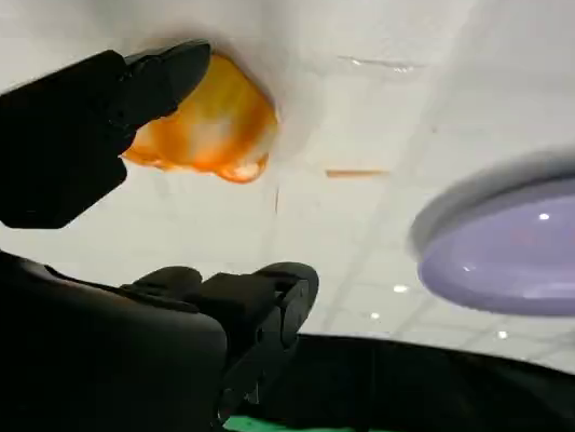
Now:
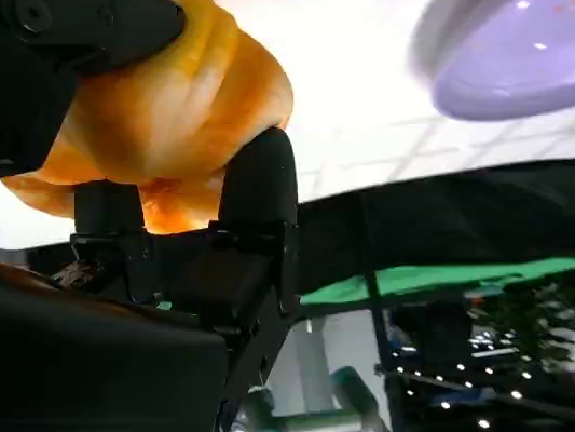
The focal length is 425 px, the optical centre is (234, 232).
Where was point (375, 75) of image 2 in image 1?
[384, 244]
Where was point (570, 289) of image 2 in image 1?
out of view
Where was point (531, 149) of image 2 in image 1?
[524, 349]
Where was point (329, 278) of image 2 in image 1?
[321, 421]
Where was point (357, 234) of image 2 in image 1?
[359, 387]
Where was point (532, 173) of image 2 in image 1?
[544, 383]
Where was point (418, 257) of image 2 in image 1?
[414, 430]
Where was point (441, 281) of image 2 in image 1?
out of view
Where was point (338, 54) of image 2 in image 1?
[357, 221]
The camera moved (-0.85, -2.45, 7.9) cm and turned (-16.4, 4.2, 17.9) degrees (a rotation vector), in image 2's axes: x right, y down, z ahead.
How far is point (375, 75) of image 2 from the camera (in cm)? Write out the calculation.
Match in image 1: (384, 244)
Lens distortion: small
Without the rotation = (384, 244) rotated by (16.4, -4.2, -17.9) degrees = (334, 79)
Disparity in x = 334 − 375 = -41 px
Pixels from centre = 334 − 234 = 100 px
Depth = (focal length × move right − pixels from centre × move ahead) ÷ disparity = (425 × (-0.85) − 100 × 7.9) ÷ (-41) = (-361.25 − 790) ÷ (-41) = -1151.25 ÷ (-41) = 28.1 cm
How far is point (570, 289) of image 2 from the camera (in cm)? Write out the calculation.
Match in image 1: out of view, so can't triangulate
Estimated depth ≈ 360.7 cm
